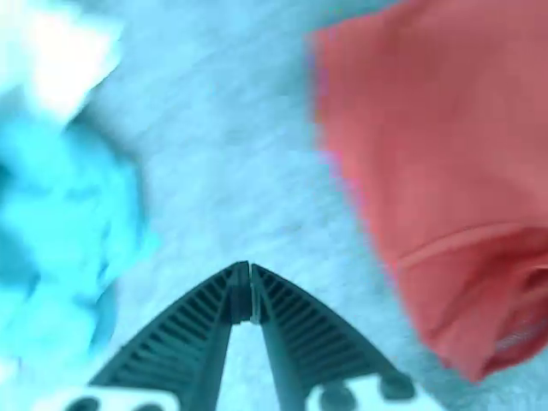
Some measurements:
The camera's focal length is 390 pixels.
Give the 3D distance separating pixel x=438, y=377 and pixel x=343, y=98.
around 18.6 cm

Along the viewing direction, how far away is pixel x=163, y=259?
around 24.2 cm

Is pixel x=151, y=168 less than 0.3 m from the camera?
yes

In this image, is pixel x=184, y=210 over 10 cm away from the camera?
yes

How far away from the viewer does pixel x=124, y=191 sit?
around 21.5 cm

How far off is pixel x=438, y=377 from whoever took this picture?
around 25.0 cm

